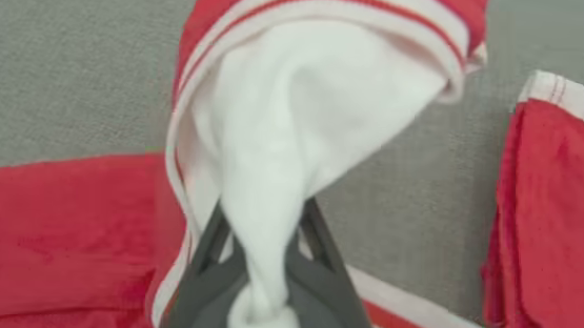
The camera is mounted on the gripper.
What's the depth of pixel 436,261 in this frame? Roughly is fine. 0.29 m
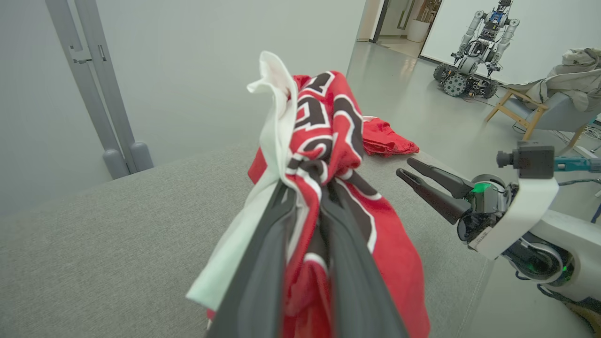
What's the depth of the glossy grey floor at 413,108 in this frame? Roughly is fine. 2.00 m
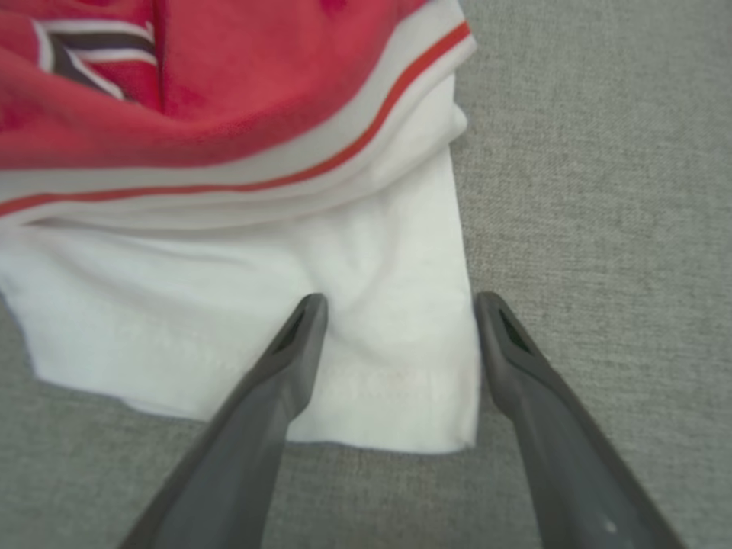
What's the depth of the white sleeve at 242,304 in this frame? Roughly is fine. 0.10 m
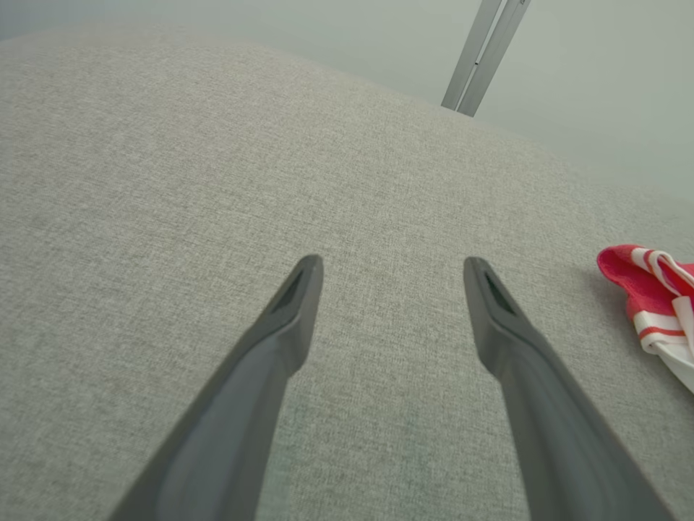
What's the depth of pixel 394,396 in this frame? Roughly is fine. 0.15 m
